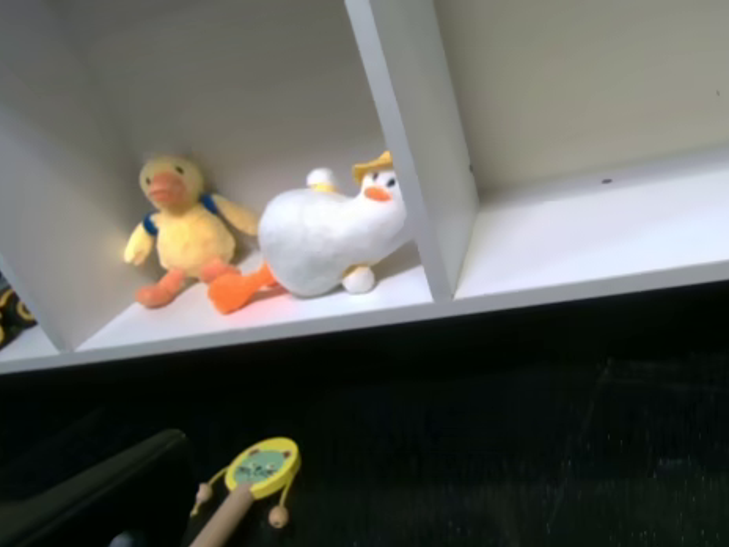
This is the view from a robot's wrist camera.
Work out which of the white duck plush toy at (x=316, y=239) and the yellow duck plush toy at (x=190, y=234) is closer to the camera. The closer one is the white duck plush toy.
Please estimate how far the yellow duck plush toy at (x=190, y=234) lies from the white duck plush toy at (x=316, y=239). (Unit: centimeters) Estimated: 17.2cm.
